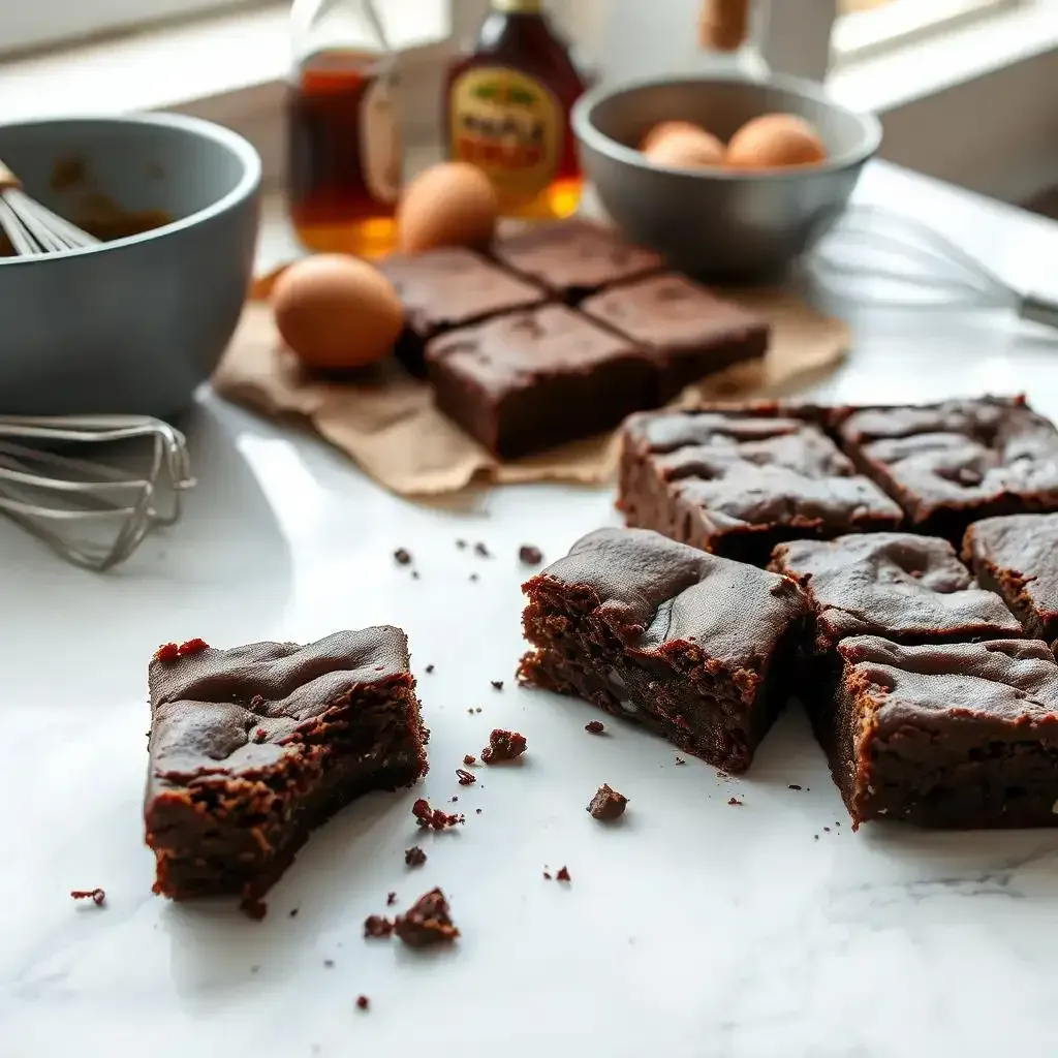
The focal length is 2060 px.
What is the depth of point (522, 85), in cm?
87.1
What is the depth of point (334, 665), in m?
0.62
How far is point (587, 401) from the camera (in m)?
0.77
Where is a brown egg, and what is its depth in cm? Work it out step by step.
Position in the image: (337, 311)
Edges: (272, 290), (399, 334)
Span in pixels = sqrt((399 - 272)^2 + (334 - 290)^2) = 134 px
Actual span ≈ 5.1 cm
Depth = focal length * actual span / span in pixels = 2060 * 5.1 / 134 = 78.4 cm
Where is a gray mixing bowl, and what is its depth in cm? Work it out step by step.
Position in the image: (720, 196)
Edges: (581, 157), (853, 186)
Span in pixels = sqrt((853 - 581)^2 + (186 - 157)^2) = 274 px
Actual span ≈ 11.3 cm
Depth = focal length * actual span / span in pixels = 2060 * 11.3 / 274 = 85.0 cm
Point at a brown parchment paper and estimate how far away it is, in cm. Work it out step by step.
Position in the image: (440, 445)
Edges: (218, 393), (842, 355)
Span in pixels = sqrt((842 - 218)^2 + (393 - 355)^2) = 625 px
Actual span ≈ 23.7 cm
Depth = focal length * actual span / span in pixels = 2060 * 23.7 / 625 = 78.1 cm
